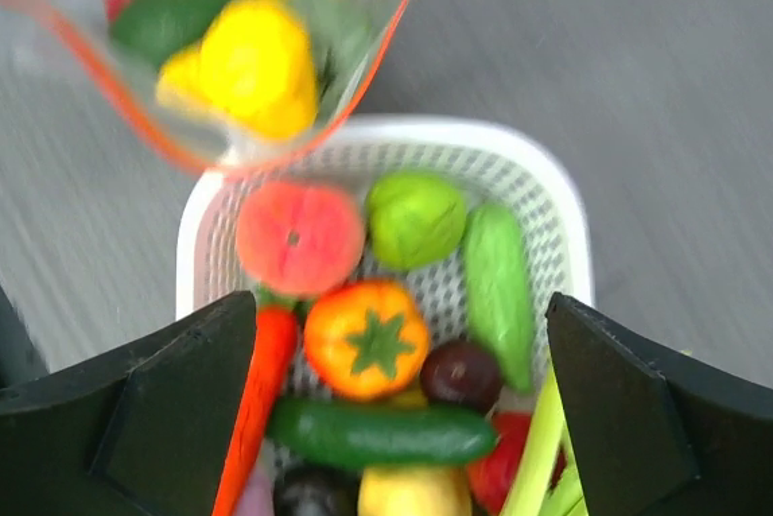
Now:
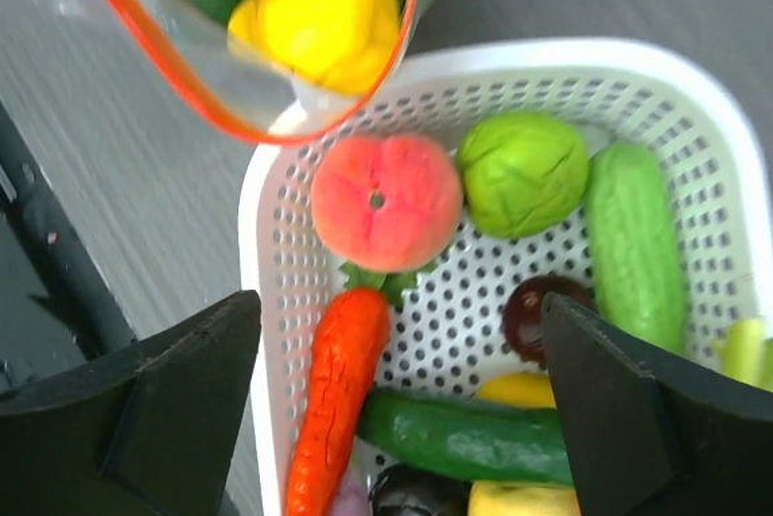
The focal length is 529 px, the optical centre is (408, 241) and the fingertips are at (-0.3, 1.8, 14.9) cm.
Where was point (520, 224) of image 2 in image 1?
[411, 260]
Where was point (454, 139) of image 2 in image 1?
[363, 185]
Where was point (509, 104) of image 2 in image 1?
[409, 163]
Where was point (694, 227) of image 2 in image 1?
[539, 270]
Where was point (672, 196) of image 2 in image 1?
[525, 245]
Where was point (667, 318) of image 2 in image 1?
[516, 339]
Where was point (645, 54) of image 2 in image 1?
[512, 140]
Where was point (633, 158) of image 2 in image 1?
[498, 214]
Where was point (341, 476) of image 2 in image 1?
[250, 468]
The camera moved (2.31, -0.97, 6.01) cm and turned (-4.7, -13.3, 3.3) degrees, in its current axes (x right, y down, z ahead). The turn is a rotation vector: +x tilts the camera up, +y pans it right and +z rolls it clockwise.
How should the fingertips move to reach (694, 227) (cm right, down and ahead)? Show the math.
Match in image 1: (539, 270)
Lens distortion: small, but the parallax is too slight for a reliable depth
Depth by eye: about 26.5 cm
Right of the camera = (x - centre x) * depth / focal length = (694 - 408) * 26.5 / 529 = 14.3 cm
Down from the camera = (y - centre y) * depth / focal length = (227 - 241) * 26.5 / 529 = -0.7 cm
From the fingertips = (right, down, depth) - fingertips = (14.3, -0.7, 26.5) - (-0.3, 1.8, 14.9) = (14.6, -2.5, 11.6) cm
Between the fingers? no
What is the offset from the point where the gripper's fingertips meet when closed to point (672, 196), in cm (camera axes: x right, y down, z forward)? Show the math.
Match in image 1: (525, 245)
Lens distortion: small
Corrected for the turn = (525, 245) rotated by (4.7, 13.3, -3.3) degrees = (663, 189)
Shift in x = 663 - 672 = -9 px, too small to triangulate
Depth by eye: about 27.8 cm
Right of the camera = (x - centre x) * depth / focal length = (672 - 408) * 27.8 / 529 = 13.9 cm
Down from the camera = (y - centre y) * depth / focal length = (196 - 241) * 27.8 / 529 = -2.4 cm
From the fingertips = (right, down, depth) - fingertips = (13.9, -2.4, 27.8) - (-0.3, 1.8, 14.9) = (14.2, -4.2, 12.9) cm
Between the fingers? no
